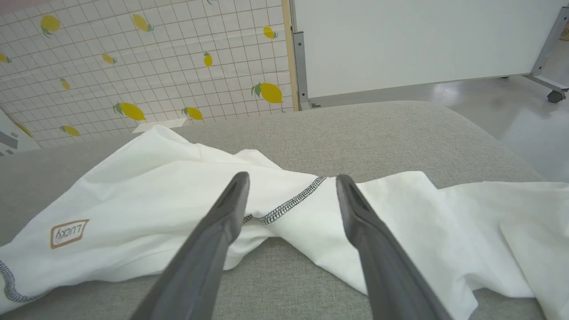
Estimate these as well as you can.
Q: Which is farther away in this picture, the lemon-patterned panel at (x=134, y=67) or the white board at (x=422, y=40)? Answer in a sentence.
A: In terms of distance to the camera, between the lemon-patterned panel at (x=134, y=67) and the white board at (x=422, y=40) the larger belongs to the white board.
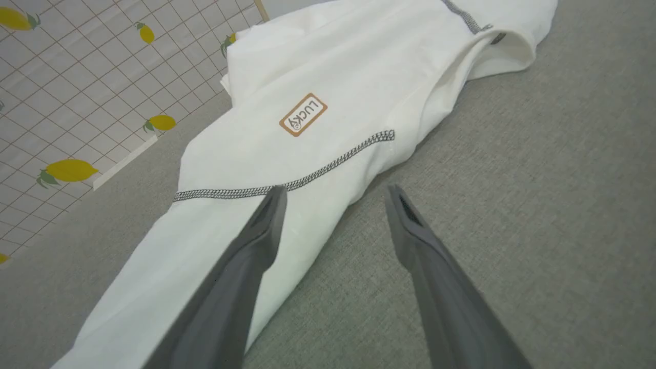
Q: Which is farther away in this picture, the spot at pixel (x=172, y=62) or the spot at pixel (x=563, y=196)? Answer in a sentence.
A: In terms of distance to the camera, between the spot at pixel (x=172, y=62) and the spot at pixel (x=563, y=196) the larger belongs to the spot at pixel (x=172, y=62).
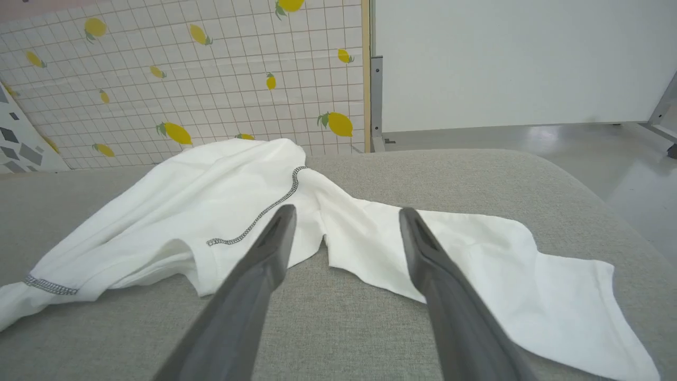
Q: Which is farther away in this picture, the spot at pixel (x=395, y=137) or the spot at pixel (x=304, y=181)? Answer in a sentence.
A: In terms of distance to the camera, between the spot at pixel (x=395, y=137) and the spot at pixel (x=304, y=181) the larger belongs to the spot at pixel (x=395, y=137).
